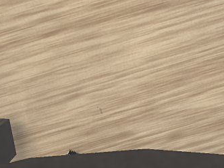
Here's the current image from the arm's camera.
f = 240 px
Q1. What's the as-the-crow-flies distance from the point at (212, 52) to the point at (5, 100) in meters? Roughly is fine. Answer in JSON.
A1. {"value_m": 0.09}

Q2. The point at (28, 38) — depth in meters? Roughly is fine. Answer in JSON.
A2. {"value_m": 0.10}

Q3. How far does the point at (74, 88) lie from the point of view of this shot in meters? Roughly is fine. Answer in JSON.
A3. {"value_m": 0.10}

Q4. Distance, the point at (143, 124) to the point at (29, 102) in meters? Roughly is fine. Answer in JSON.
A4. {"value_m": 0.05}

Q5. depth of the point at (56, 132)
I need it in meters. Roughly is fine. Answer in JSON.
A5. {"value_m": 0.11}

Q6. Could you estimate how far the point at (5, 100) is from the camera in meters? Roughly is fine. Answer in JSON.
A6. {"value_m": 0.11}

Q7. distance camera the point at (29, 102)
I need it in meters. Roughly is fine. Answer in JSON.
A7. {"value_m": 0.11}

